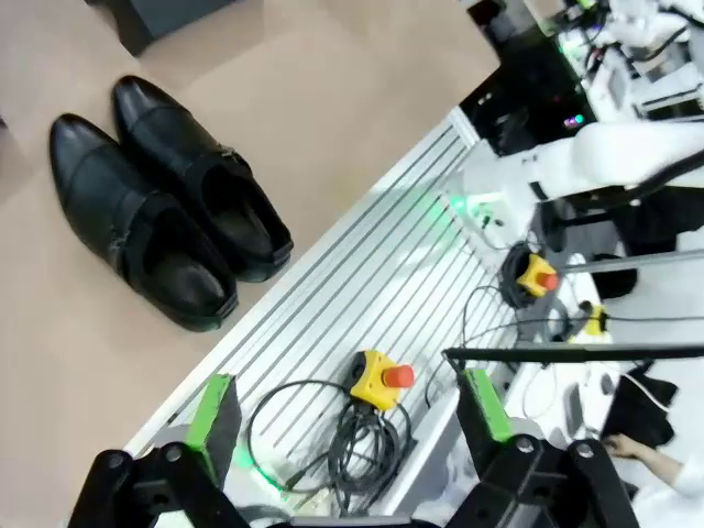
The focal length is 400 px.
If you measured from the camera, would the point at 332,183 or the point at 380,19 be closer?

Between the point at 380,19 and the point at 332,183, the nearer to the camera turns out to be the point at 332,183.

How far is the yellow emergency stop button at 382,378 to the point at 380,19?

Between the yellow emergency stop button at 382,378 and the point at 380,19, the distance is 60.8 cm.

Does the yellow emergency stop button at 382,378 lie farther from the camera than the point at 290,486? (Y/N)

Y

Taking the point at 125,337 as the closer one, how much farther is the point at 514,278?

The additional distance from the camera to the point at 514,278, beyond the point at 125,337, is 54.9 cm.

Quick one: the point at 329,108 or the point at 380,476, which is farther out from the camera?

Of the two, the point at 380,476 and the point at 329,108, the farther is the point at 380,476.

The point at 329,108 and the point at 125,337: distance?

The direct distance between the point at 329,108 and the point at 125,337 works out to 39.0 cm.

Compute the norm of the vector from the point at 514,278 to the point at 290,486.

The vector from the point at 514,278 to the point at 290,486 has a length of 68.1 cm.

